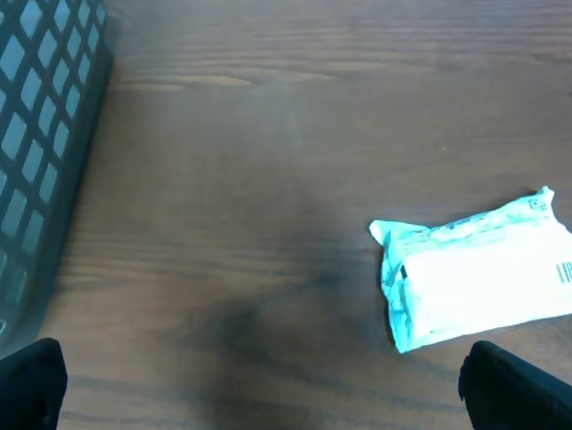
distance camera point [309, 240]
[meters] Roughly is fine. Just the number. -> 0.29
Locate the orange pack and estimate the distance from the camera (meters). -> orange pack not found
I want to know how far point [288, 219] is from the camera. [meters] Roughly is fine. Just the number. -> 0.30
